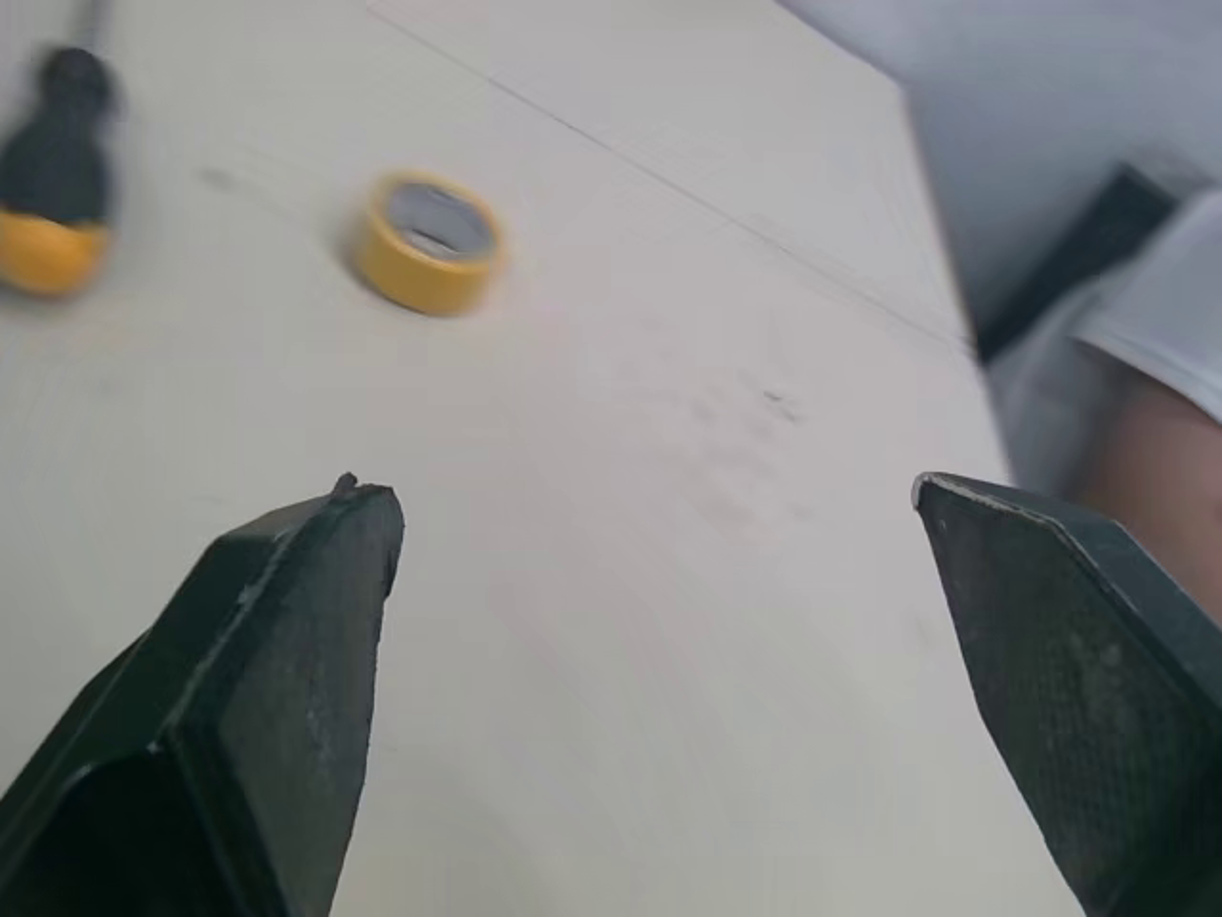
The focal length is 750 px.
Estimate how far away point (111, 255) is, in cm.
18.4
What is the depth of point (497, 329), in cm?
23.3
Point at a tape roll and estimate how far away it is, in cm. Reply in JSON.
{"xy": [430, 237], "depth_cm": 22.5}
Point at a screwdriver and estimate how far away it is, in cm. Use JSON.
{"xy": [52, 163], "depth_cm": 17.6}
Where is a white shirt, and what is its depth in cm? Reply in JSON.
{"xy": [1148, 316], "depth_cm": 49.3}
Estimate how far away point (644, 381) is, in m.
0.253
